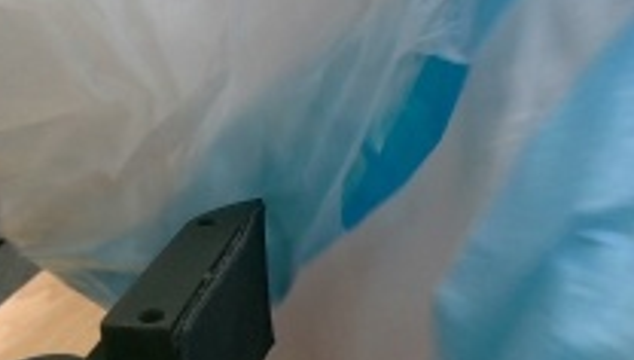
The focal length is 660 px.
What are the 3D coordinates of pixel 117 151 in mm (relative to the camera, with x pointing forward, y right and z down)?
(109, -31, -4)

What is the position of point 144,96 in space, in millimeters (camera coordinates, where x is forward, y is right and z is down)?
(104, -25, -12)

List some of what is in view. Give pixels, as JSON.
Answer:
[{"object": "bag", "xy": [553, 151]}]

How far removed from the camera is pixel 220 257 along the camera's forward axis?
8.8cm

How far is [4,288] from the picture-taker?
132.7 centimetres

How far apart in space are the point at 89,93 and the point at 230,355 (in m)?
0.045

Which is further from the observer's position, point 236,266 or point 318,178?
point 318,178

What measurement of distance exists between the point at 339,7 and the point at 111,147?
0.138 feet

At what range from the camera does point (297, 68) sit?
0.102 m

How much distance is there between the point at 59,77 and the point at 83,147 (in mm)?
12

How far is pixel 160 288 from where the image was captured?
80 millimetres

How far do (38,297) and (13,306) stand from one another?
0.054 feet

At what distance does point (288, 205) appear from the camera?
0.389 ft

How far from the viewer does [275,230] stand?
12.1 cm

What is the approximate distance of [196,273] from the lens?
3.28 inches

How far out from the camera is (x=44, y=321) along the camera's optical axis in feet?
1.608
